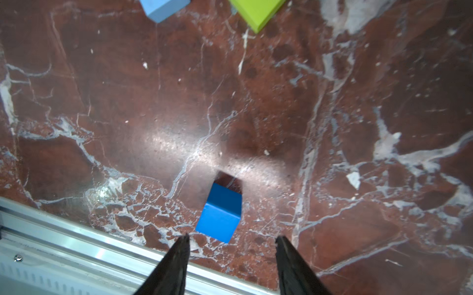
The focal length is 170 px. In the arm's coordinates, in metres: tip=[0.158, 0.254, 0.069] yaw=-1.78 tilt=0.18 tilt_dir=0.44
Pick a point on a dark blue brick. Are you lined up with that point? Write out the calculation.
Dark blue brick: pixel (221, 214)
Spot straight below the gripper: (241, 183)
Error right in the picture ≈ -0.013 m
Error up in the picture ≈ -0.009 m
Picture right, in the arm's axes = (cos(yaw), sin(yaw)) = (cos(-1.78), sin(-1.78)) = (-0.208, -0.978)
Picture up, in the arm's axes = (-sin(yaw), cos(yaw)) = (0.978, -0.208)
Move = error right × picture right + error up × picture up = -0.013 × (-0.208, -0.978) + (-0.009) × (0.978, -0.208) = (-0.006, 0.015) m
Goal = tip + move = (0.158, 0.254) + (-0.006, 0.015) = (0.152, 0.269) m
Distance to move = √((-0.006)² + 0.015²) = 0.016 m
Lined up (within 0.02 m)? 0.016 < 0.02, so yes
